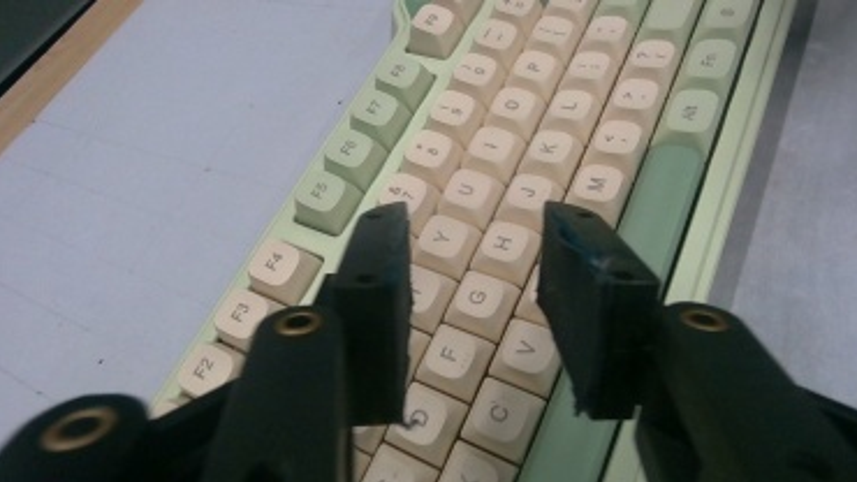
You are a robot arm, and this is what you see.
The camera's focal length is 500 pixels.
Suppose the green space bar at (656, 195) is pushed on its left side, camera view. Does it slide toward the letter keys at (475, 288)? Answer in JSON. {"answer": "no"}
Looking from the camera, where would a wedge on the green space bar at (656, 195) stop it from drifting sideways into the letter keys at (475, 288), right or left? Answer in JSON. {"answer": "left"}
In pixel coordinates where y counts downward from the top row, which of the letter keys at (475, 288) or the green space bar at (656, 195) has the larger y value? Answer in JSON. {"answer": "the letter keys"}
